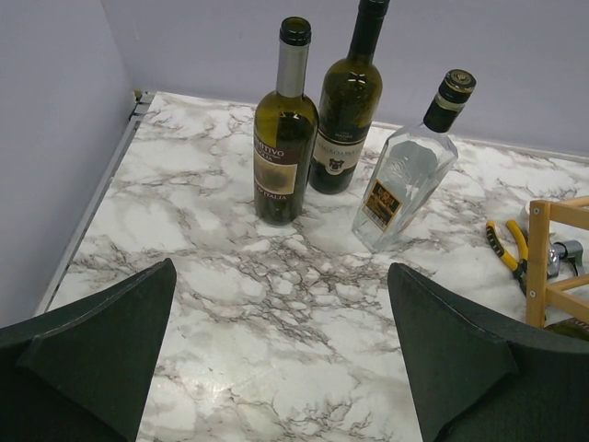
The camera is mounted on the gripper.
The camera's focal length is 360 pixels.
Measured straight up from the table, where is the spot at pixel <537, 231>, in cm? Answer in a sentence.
Its height is 14.3 centimeters.
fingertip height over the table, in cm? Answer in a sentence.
The drop is 33.4 centimeters.
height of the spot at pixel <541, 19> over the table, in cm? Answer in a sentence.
It's 22.1 centimeters up.
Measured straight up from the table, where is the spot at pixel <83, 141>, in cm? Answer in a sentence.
Its height is 3.7 centimeters.
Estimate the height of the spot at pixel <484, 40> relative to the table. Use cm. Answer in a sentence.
Its height is 18.0 centimeters.
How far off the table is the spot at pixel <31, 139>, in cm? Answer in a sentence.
Its height is 11.7 centimeters.
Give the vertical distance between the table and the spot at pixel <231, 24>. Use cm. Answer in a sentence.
It's 14.1 centimeters up.
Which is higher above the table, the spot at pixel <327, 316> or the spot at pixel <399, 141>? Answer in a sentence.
The spot at pixel <399, 141> is higher.
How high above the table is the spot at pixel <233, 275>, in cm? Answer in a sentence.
Its height is 0.0 centimeters.
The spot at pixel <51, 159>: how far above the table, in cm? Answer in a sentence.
It's 7.3 centimeters up.
